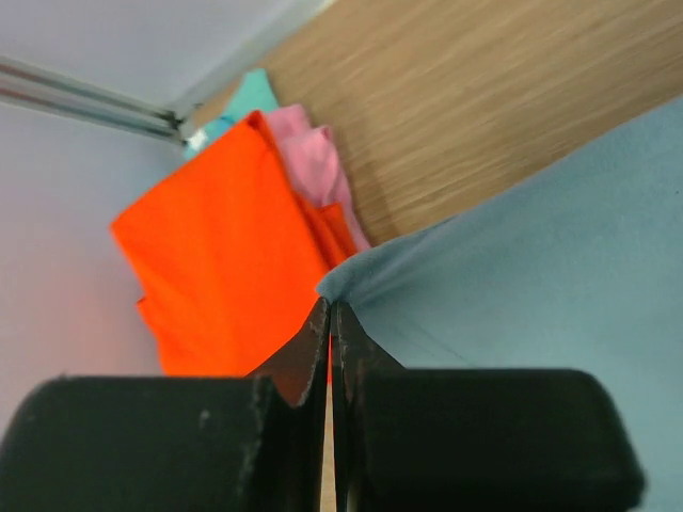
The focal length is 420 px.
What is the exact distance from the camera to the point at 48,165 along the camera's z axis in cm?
40.9

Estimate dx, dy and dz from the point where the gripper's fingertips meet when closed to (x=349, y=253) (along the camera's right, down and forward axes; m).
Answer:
(0.009, -0.022, 0.175)

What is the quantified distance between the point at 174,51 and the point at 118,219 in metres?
0.19

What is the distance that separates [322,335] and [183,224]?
0.28 metres

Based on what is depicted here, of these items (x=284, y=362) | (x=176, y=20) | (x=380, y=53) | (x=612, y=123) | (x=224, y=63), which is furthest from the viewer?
(x=224, y=63)

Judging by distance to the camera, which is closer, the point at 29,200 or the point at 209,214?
the point at 209,214

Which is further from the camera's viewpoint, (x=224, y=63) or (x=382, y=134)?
(x=224, y=63)

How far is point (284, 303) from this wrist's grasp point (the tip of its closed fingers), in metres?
0.18

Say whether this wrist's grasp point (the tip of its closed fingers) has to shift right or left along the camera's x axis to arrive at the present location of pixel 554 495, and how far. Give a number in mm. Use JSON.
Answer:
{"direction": "right", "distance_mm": 18}

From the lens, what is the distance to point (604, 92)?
285 millimetres

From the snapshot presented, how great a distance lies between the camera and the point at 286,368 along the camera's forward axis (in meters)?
0.09

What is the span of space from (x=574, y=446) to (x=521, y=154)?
0.32 meters

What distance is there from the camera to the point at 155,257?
38.1cm

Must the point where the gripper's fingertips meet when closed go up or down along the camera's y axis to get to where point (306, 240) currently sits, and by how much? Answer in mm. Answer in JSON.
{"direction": "up", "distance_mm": 31}

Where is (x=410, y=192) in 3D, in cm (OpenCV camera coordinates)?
(5.8, -5.6, 35.9)

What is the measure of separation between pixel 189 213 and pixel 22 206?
0.547 ft

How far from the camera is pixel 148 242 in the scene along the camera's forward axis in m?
0.38

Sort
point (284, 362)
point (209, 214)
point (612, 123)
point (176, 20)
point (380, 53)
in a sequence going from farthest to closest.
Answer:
point (176, 20), point (380, 53), point (209, 214), point (612, 123), point (284, 362)

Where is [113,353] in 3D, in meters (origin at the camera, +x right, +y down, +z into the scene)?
(-0.219, 0.091, 0.398)

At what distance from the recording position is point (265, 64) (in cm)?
43.4

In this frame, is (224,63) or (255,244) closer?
(255,244)

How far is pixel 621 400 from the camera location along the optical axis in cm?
18.4

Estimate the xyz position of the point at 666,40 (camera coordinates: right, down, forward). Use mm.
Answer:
(209, -141, 268)

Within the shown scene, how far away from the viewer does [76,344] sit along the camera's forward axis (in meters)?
0.37

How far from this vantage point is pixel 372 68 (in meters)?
0.37

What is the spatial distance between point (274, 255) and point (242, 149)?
8.1 cm

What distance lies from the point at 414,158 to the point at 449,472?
1.133 feet
